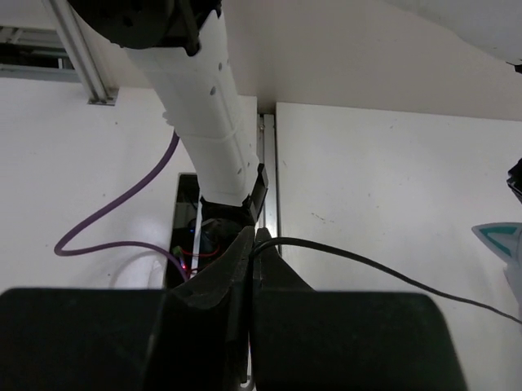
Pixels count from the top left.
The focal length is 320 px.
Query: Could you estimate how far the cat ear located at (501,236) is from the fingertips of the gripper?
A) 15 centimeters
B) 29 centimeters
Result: B
